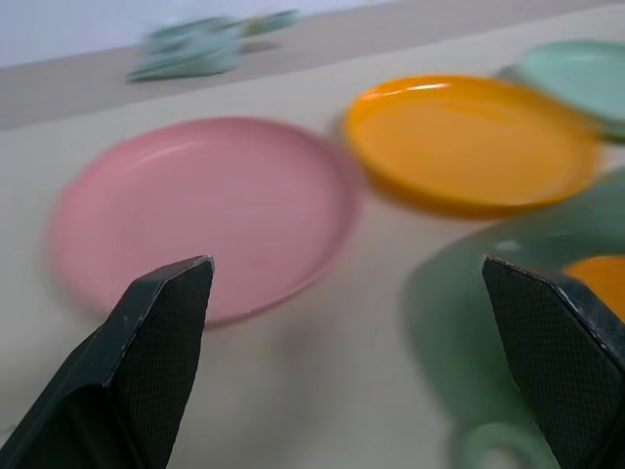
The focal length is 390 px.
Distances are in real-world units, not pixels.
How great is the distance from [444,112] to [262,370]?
0.909 feet

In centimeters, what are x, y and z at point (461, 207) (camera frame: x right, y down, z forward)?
(9.9, -1.9, 25.7)

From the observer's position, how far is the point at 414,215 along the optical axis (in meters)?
0.26

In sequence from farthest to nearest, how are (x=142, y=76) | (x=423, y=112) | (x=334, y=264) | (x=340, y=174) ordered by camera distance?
(x=142, y=76), (x=423, y=112), (x=340, y=174), (x=334, y=264)

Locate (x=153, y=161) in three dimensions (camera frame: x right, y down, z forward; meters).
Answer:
(-0.123, -0.058, 0.298)

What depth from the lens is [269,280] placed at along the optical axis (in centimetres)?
21.4

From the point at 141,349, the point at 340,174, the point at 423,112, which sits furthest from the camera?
the point at 423,112

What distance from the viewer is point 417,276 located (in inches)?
8.67

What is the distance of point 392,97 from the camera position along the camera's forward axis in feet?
1.17

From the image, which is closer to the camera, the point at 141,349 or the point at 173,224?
the point at 141,349

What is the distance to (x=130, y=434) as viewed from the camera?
6.0cm

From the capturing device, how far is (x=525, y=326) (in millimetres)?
82

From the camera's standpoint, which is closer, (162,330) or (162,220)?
(162,330)

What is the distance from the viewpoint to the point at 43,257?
0.23 metres

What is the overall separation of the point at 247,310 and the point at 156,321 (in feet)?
0.44

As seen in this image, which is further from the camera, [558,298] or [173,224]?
[173,224]

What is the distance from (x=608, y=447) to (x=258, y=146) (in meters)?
0.28

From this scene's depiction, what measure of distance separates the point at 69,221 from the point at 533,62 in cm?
44.9

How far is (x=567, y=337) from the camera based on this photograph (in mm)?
68

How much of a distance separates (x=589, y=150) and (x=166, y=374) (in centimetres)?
33.2

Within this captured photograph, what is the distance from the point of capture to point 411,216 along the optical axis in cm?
25.6

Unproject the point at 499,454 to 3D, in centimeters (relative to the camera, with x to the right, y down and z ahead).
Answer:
(7.3, 8.6, 14.9)

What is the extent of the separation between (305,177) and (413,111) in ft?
0.44
